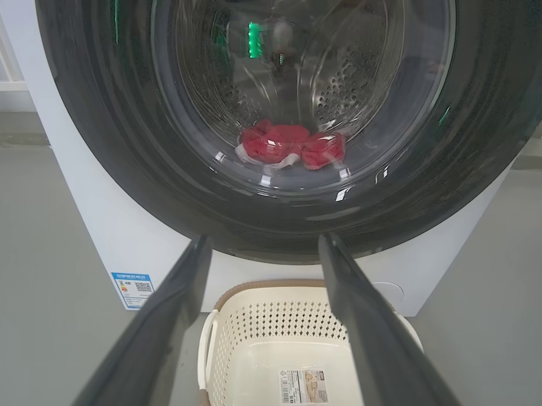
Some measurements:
- If I'm looking through this camera, how far away is the glossy black round door at (90, 140)? A rough figure will do.
- ~300 mm
- If I'm looking through this camera, how far away is pixel (51, 22)? A rough figure will do.
- ~232 mm
- If I'm looking through this camera, how far away is pixel (407, 167)? A rough figure will do.
- ~341 mm
- If I'm looking through this camera, how far away is pixel (499, 304)? A rough figure will do.
- ~635 mm
- If I'm looking through this camera, how far away is pixel (161, 240)? A rough figure will do.
- ~432 mm
- If I'm looking through this camera, how far away is pixel (426, 16)? A rough figure will do.
- ~289 mm
- Let me know the depth of pixel (155, 208). A rough figure will do.
- ~358 mm
- From this vantage point, how far off is pixel (526, 34)? A rough figure will do.
- ~244 mm
